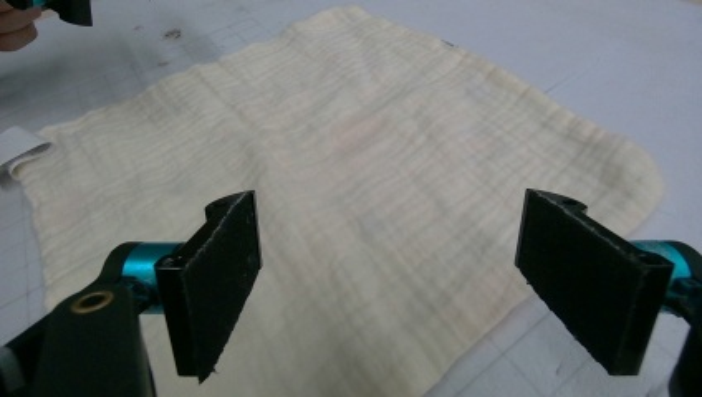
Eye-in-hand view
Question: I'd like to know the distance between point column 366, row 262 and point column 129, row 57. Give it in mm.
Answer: ~311 mm

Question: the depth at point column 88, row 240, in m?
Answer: The camera is 0.198 m from point column 88, row 240.

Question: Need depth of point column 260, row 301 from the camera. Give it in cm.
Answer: Roughly 16.3 cm.

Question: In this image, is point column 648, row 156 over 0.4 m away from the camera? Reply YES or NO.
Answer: NO

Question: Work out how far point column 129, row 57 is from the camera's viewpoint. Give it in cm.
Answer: 33.1 cm.

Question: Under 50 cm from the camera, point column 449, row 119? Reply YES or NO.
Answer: YES

